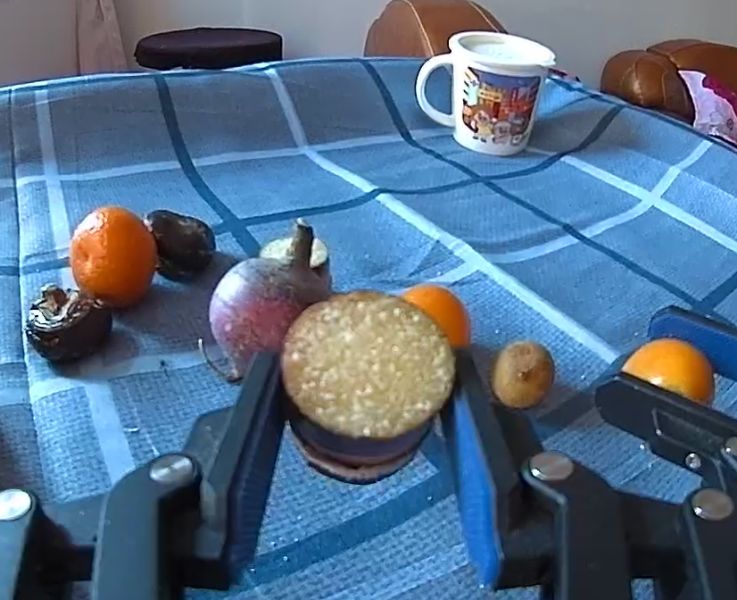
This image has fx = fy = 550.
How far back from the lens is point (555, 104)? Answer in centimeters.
The camera is 51.9 centimeters from point (555, 104).

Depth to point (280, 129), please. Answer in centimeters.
The camera is 44.0 centimeters from point (280, 129).

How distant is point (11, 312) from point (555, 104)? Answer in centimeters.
roughly 51.8 centimeters

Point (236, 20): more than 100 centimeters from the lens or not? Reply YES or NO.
YES

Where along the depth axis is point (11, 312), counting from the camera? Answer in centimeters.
Roughly 23.0 centimeters.

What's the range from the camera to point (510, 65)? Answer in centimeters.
It's roughly 41.6 centimeters from the lens.

